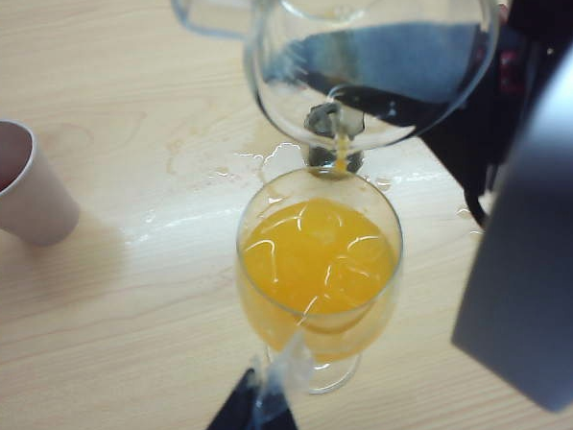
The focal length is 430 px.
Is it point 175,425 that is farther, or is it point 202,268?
point 202,268

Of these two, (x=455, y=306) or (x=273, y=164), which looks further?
(x=273, y=164)

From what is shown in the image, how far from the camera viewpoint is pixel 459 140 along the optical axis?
14.6cm

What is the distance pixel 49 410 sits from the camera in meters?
0.329

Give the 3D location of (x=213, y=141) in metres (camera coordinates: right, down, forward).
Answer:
(-0.073, -0.074, 0.439)

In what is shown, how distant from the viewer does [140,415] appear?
324mm

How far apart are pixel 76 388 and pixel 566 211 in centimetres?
36.7

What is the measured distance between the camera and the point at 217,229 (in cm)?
39.2

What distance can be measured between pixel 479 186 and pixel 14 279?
380 mm

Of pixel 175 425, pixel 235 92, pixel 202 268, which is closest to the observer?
pixel 175 425

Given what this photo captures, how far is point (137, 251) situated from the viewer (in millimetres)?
386

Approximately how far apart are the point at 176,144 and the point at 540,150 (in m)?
0.419

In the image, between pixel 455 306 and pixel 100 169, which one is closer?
pixel 455 306

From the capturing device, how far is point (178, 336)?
350mm

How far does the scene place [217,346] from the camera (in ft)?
1.129

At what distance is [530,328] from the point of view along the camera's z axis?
6.9cm

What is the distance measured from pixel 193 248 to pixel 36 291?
0.132m

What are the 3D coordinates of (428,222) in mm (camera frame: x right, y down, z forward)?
(127, 6, 386)

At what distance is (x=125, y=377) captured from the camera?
1.107ft

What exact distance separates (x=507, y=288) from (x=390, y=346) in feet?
0.950

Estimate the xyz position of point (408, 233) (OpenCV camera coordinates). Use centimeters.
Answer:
(10.8, 1.7, 38.1)

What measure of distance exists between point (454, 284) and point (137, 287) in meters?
0.264

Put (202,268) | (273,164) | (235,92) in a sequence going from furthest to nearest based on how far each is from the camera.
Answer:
1. (235,92)
2. (273,164)
3. (202,268)
